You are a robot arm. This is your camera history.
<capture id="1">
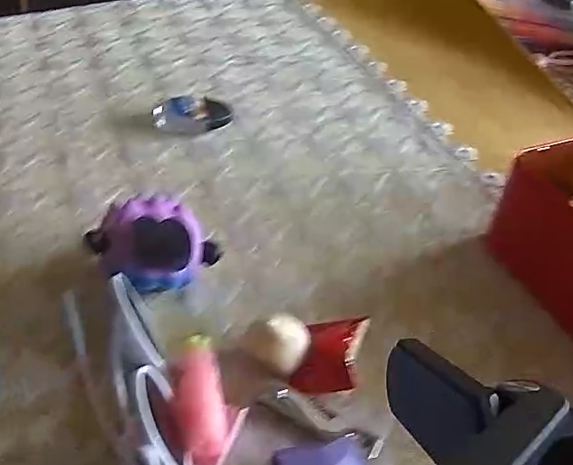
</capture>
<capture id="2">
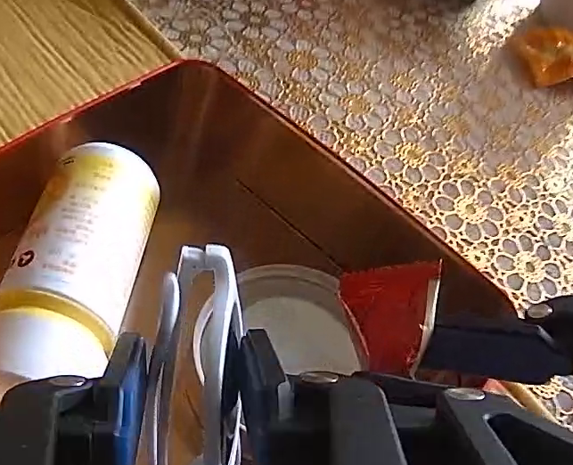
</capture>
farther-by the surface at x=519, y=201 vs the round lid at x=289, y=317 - 13cm.
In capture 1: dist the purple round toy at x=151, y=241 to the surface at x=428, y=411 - 21cm.
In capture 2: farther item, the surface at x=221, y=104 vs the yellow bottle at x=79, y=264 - The surface at x=221, y=104.
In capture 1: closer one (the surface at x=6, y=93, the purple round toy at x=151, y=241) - The purple round toy at x=151, y=241.
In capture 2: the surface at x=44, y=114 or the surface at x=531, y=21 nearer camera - The surface at x=44, y=114.
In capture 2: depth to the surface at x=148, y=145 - 29cm.
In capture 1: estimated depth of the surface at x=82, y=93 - 49cm.
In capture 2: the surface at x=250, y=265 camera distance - 30cm.
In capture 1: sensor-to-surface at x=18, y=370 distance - 29cm.
